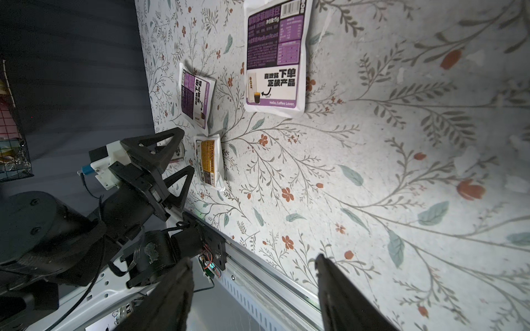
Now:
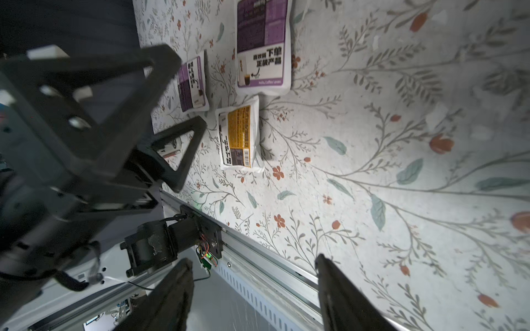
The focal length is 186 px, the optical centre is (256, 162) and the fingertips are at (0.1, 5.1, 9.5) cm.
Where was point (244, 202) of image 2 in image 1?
[250, 219]
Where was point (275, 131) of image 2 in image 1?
[286, 153]
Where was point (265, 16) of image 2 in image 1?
[278, 35]
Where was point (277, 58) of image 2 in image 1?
[291, 80]
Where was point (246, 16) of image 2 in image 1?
[258, 32]
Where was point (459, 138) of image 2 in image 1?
[491, 186]
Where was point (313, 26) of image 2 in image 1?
[331, 49]
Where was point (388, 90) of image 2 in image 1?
[412, 126]
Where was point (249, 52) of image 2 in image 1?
[260, 70]
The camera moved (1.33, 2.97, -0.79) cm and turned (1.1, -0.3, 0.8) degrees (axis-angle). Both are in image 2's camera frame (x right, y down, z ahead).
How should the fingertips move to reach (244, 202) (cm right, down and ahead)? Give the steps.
Same point in image 1: (250, 219)
Lens distortion: small, but non-square pixels can throw off triangulation
Estimated depth ≈ 31.2 cm
Right of the camera ≈ -2.1 cm
Down from the camera ≈ 6.4 cm
Offset = (right, down, depth) − fingertips = (-2.1, 6.4, 31.2) − (0.1, 5.1, 9.5) = (-2.2, 1.3, 21.7) cm
Between the fingers? no
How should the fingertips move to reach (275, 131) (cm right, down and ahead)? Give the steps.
Same point in image 1: (286, 153)
Lens distortion: small, but non-square pixels can throw off triangulation
Estimated depth ≈ 23.9 cm
Right of the camera ≈ 2.4 cm
Down from the camera ≈ -3.6 cm
Offset = (right, down, depth) − fingertips = (2.4, -3.6, 23.9) − (0.1, 5.1, 9.5) = (2.3, -8.7, 14.4) cm
Between the fingers? no
